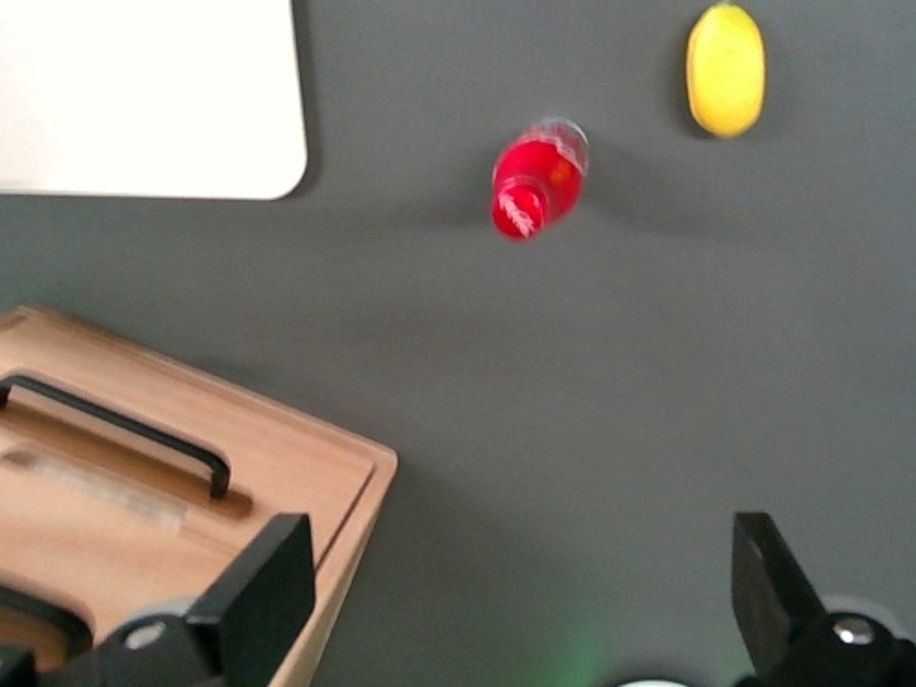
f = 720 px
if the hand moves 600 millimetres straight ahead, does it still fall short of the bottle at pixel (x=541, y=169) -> No
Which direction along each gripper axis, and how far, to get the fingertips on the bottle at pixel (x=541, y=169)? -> 2 millimetres left, 83 millimetres up, 252 millimetres forward
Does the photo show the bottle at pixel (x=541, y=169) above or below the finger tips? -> Above
